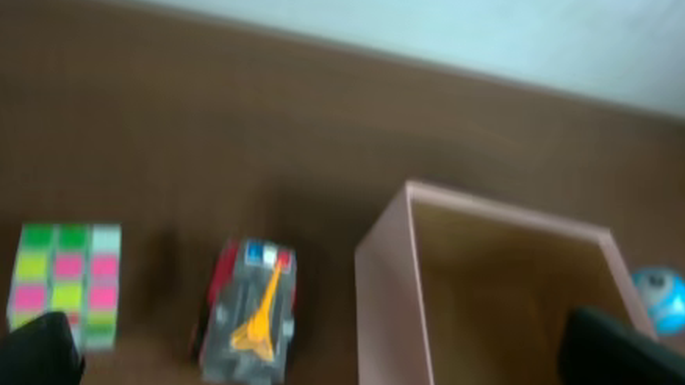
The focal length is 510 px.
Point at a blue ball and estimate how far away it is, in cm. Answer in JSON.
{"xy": [660, 285], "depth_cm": 46.6}
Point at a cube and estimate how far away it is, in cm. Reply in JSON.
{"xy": [66, 266], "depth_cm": 28.9}
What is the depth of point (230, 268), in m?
0.32
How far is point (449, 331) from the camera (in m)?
0.41
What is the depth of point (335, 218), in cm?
44.8
